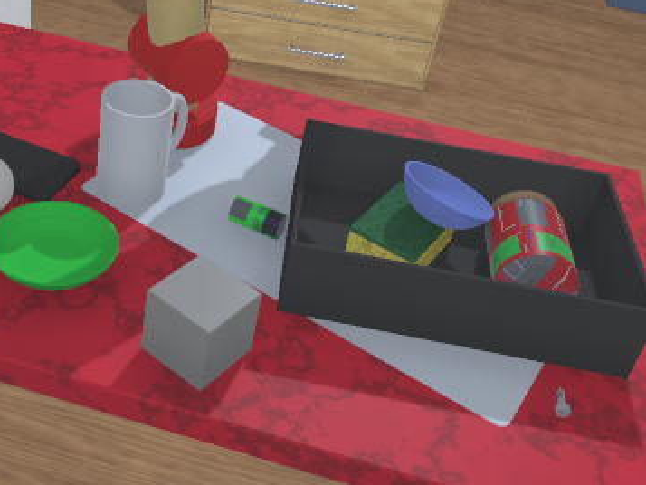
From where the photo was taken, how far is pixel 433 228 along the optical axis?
2.878 ft

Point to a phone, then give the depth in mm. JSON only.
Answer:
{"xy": [22, 156], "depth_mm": 896}

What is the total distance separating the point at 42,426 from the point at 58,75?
2.492 ft

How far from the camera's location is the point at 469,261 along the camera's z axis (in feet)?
3.00

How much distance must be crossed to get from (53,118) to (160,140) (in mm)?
193

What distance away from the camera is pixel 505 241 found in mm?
852

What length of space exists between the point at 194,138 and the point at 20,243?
23.7 centimetres

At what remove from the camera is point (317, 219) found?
91.8cm

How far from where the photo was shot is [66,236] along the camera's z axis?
824mm

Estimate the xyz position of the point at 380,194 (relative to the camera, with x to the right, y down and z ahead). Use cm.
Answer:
(5.9, -5.0, 96.9)

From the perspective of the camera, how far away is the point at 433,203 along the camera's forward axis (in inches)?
32.80

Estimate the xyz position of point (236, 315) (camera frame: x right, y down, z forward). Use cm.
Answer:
(-6.6, 5.5, 71.1)

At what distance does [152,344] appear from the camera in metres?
0.74

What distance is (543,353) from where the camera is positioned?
0.82 meters

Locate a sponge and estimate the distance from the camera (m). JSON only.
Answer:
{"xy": [397, 230], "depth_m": 0.864}

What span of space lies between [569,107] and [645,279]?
6.919ft

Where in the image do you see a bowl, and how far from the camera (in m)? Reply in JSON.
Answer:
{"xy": [53, 245], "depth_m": 0.813}
